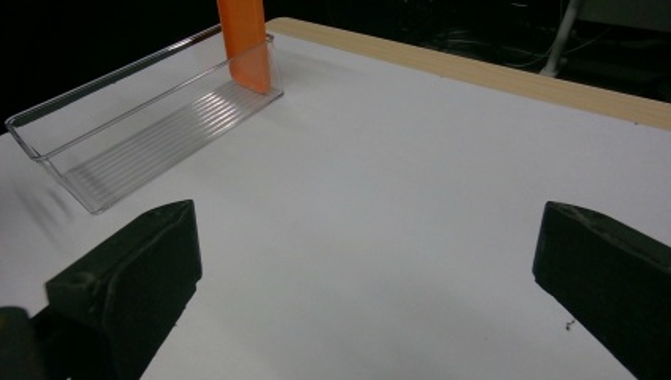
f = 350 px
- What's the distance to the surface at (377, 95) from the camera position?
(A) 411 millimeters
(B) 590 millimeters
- A
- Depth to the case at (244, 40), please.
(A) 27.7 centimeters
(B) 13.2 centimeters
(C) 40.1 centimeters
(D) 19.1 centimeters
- C
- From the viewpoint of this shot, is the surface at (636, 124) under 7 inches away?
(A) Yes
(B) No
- B
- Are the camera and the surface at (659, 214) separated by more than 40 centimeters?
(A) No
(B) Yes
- A
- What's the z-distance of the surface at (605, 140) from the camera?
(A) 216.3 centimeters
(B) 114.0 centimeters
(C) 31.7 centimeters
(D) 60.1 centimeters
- C
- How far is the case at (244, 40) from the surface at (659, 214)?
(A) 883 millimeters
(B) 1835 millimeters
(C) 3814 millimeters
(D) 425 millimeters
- D
